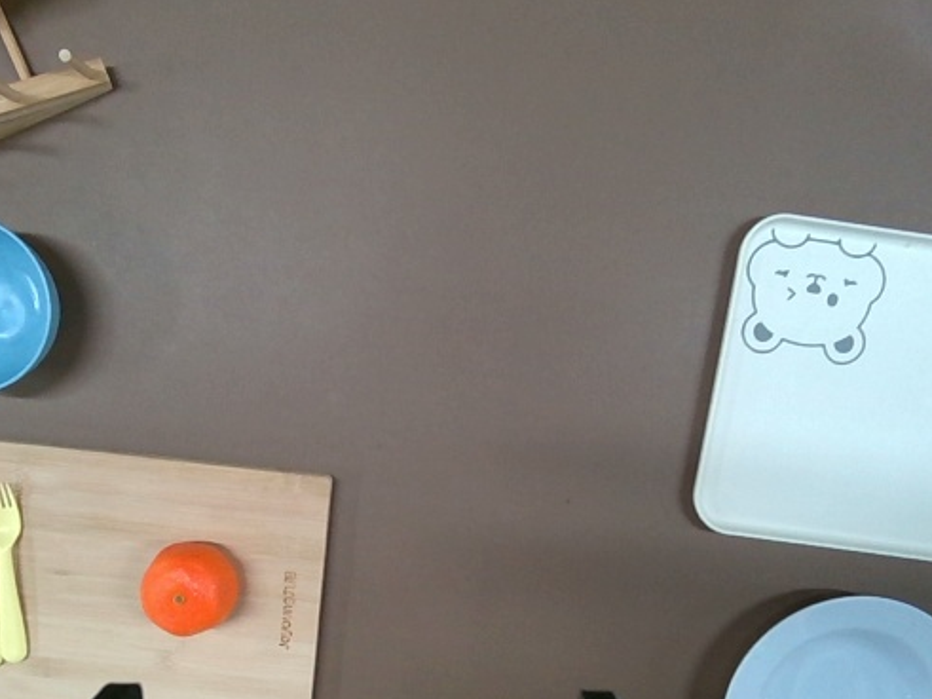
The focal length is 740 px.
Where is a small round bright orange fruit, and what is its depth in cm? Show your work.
Location: (188, 585)
Endpoints: (141, 588), (243, 588)
Size in pixels = 243 - 141 = 102 px
True size ≈ 8.0 cm
Depth = focal length × true size / size in pixels = 740 × 8.0 / 102 = 58.0 cm
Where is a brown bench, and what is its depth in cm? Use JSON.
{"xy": [424, 274], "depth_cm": 60.2}
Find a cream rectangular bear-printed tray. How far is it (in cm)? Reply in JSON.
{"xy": [877, 397], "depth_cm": 61.0}
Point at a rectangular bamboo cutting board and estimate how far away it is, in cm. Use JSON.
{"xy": [101, 656], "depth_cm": 63.8}
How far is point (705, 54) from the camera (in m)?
0.578
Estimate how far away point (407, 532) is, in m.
0.631
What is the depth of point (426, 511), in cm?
62.8
